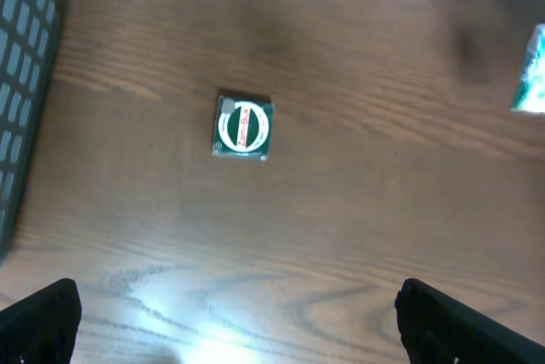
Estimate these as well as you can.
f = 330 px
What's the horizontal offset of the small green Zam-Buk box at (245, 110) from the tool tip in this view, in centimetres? Right 1 cm
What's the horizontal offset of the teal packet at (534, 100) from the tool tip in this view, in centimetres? Right 26 cm
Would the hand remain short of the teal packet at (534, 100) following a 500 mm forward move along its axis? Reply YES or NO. NO
